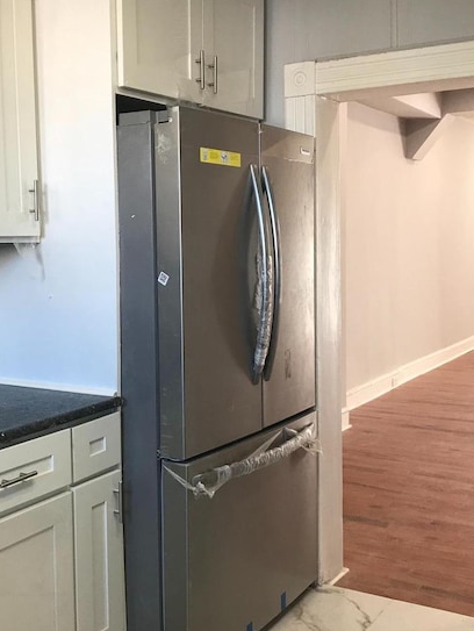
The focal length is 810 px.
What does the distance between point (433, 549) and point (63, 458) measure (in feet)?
6.46

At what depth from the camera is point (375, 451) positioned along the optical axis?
5079mm

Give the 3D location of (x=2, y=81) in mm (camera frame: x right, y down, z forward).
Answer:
(-695, -694, 2369)

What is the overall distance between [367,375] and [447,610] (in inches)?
136

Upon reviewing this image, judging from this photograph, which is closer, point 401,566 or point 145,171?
point 145,171

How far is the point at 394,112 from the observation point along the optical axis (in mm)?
6477

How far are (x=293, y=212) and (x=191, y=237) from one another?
24.0 inches

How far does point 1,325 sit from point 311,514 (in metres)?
1.34

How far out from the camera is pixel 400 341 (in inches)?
278

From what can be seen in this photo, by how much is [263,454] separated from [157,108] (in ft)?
3.92

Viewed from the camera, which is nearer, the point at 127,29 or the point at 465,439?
the point at 127,29

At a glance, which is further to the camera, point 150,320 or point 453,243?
point 453,243

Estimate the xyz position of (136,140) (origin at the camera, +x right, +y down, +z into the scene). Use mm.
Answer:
(-293, -512, 2349)

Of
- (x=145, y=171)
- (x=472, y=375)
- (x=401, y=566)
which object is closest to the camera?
(x=145, y=171)

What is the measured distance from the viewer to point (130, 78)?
2.41 meters

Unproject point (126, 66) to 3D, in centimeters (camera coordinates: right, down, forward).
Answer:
(-33, -74, 239)

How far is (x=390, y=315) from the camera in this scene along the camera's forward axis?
6826mm

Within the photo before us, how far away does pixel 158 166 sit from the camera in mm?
2317

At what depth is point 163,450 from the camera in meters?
2.40

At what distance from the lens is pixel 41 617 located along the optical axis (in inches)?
86.3

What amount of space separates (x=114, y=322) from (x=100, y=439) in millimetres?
350

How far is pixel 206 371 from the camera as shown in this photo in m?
2.42

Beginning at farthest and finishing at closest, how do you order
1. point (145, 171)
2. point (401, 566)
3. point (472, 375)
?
point (472, 375) → point (401, 566) → point (145, 171)
